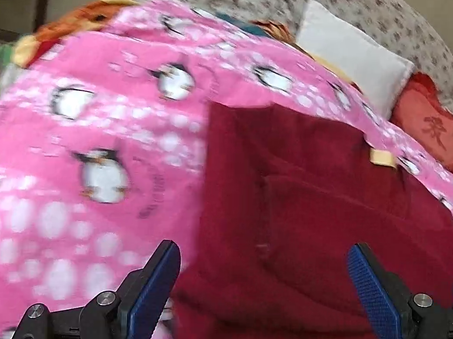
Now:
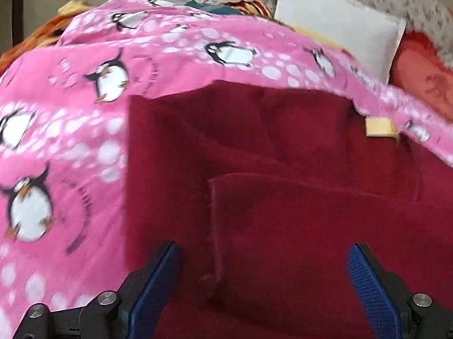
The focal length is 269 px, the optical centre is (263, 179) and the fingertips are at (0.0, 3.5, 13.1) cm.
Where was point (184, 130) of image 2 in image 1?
[248, 138]
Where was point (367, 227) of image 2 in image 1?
[368, 230]
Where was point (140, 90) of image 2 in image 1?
[205, 96]
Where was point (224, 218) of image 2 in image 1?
[275, 207]
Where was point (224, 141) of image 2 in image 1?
[274, 151]
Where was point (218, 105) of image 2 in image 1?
[272, 123]
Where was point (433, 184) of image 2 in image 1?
[420, 209]
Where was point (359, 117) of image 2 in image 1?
[367, 147]
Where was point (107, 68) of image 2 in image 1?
[173, 70]
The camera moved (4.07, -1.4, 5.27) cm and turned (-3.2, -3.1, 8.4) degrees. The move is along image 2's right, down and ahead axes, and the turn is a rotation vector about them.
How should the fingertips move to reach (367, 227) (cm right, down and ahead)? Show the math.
Match in image 1: (368, 230)
Lens distortion: small
Corrected for the turn = (368, 230) rotated by (3.2, 3.1, -8.4) degrees = (390, 198)
Parallax in y = 198 - 227 = -29 px
Pixels from centre = 198 - 179 = 19 px
Depth = (focal length * move down - pixels from centre * move ahead) / parallax = (269 * (-1.4) - 19 * 5.27) / (-29) = (-376.6 - 100.13) / (-29) = -476.73 / (-29) = 16.4 cm
Right of the camera ≈ 6.8 cm
Down from the camera ≈ 3.1 cm
Offset = (right, down, depth) - fingertips = (6.8, 3.1, 16.4) - (0.0, 3.5, 13.1) = (6.8, -0.4, 3.3) cm
Between the fingers? no
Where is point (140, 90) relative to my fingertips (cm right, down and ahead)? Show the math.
Match in image 1: (205, 96)
Lens distortion: too large to triangulate
Depth ≈ 18.8 cm
Right of the camera ≈ -9.7 cm
Down from the camera ≈ -7.1 cm
Offset = (right, down, depth) - fingertips = (-9.7, -7.1, 18.8) - (0.0, 3.5, 13.1) = (-9.7, -10.6, 5.7) cm
Between the fingers? no
